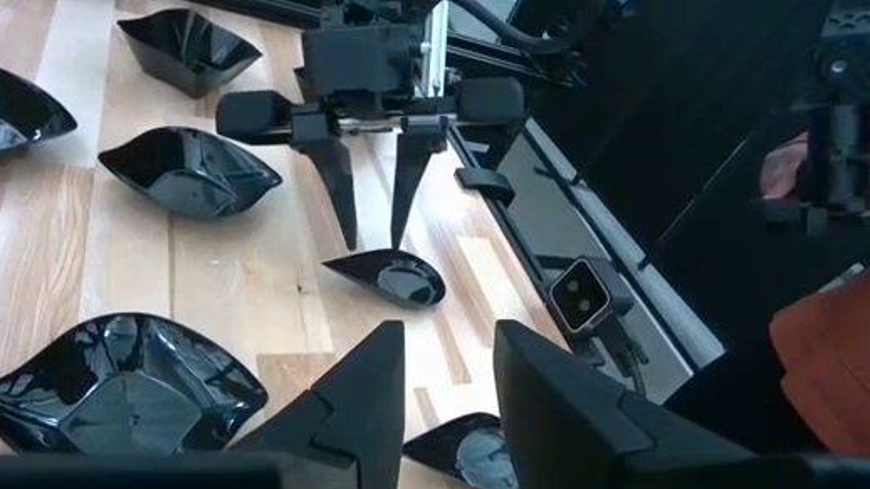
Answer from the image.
**Question:** How far does the hand need to go straight ahead to be even with the glossy black teardrop plate seen at (185,167)? Round it.
**Answer:** 25 cm

**Question:** How far does the hand need to go straight ahead to be even with the glossy black teardrop-shaped mini plate seen at (133,389)? Round it.
**Answer:** 11 cm

**Question:** Does the hand have to go higher or lower in its camera image to point at the glossy black teardrop-shaped mini plate seen at (133,389)?
**Answer:** down

**Question:** Check whether the glossy black teardrop plate seen at (185,167) lies right of the TCP.
**Answer:** no

**Question:** Could you work out how far sideways the hand must move to line up with the glossy black teardrop-shaped mini plate seen at (133,389)? Round it.
**Answer:** left 13 cm

